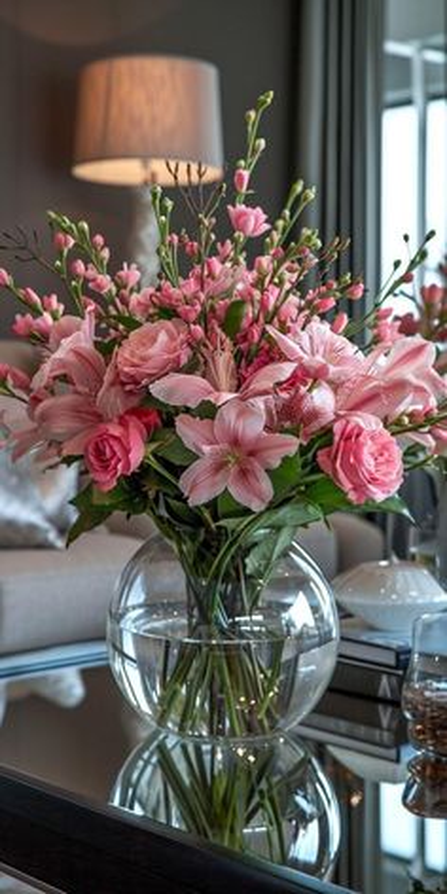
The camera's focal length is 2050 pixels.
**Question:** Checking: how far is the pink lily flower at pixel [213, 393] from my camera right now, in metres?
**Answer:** 2.11 m

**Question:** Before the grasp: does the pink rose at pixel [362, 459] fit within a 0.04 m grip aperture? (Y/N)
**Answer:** N

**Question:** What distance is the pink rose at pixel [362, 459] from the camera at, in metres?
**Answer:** 2.09 m

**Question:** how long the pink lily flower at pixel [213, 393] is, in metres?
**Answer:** 0.14 m

